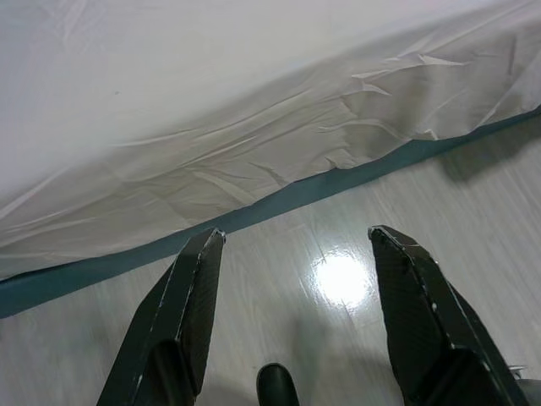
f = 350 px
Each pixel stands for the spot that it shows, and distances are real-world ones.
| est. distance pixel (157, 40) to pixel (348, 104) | 218 millimeters. |
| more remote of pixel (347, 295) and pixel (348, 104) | Pixel (347, 295). |
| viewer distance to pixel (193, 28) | 361 millimeters. |
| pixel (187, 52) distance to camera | 355 millimeters. |
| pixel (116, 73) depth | 361 millimeters. |
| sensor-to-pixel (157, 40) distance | 365 millimeters. |
